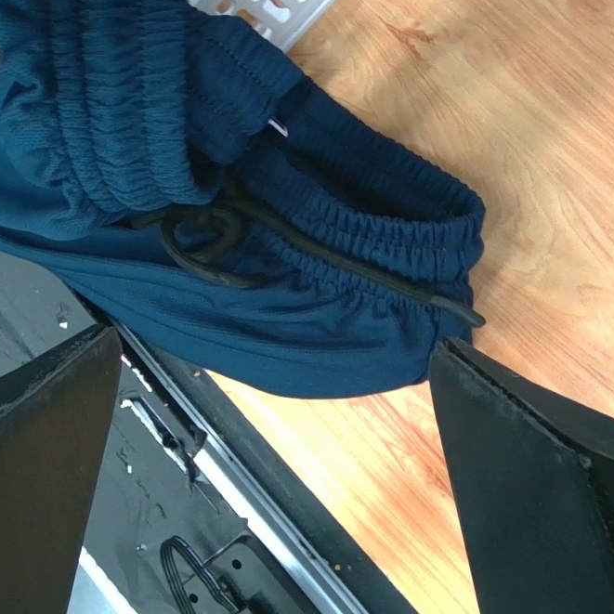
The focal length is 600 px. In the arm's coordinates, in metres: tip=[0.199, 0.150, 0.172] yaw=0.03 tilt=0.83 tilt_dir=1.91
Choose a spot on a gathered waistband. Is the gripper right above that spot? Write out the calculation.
Gathered waistband: at (107, 98)
Spot straight below the gripper: (367, 288)
Gap right in the image ≈ -0.068 m
Gap up in the image ≈ 0.072 m
Image right, in the arm's axes = (cos(yaw), sin(yaw)) = (cos(0.03), sin(0.03)) = (1.000, 0.030)
Image up, in the arm's axes = (-sin(yaw), cos(yaw)) = (-0.030, 1.000)
Move = gap right · image right + gap up · image up = -0.068 · (1.000, 0.030) + 0.072 · (-0.030, 1.000) = (-0.070, 0.070) m
Goal = tip + move = (0.199, 0.150) + (-0.070, 0.070) = (0.129, 0.220) m
Distance to move = √((-0.070)² + 0.070²) = 0.099 m
Lined up (within 0.02 m)? 0.099 ≥ 0.02, so no
